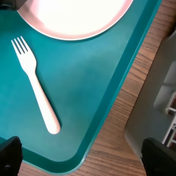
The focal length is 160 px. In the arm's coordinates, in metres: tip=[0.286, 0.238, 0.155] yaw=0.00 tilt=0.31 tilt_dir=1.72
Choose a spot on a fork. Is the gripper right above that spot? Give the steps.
Fork: at (35, 83)
Spot straight below the gripper: (86, 96)
Gap right in the picture: about -0.080 m
Gap up in the picture: about 0.020 m
Picture right, in the arm's axes = (cos(yaw), sin(yaw)) = (cos(0.00), sin(0.00)) = (1.000, 0.000)
Picture up, in the arm's axes = (-sin(yaw), cos(yaw)) = (0.000, 1.000)
Move = gap right * picture right + gap up * picture up = -0.080 * (1.000, 0.000) + 0.020 * (0.000, 1.000) = (-0.080, 0.020) m
Goal = tip + move = (0.286, 0.238) + (-0.080, 0.020) = (0.206, 0.258) m
Length of the move = sqrt((-0.080)^2 + 0.020^2) = 0.082 m
Lined up (within 0.02 m)? 0.082 >= 0.02, so no
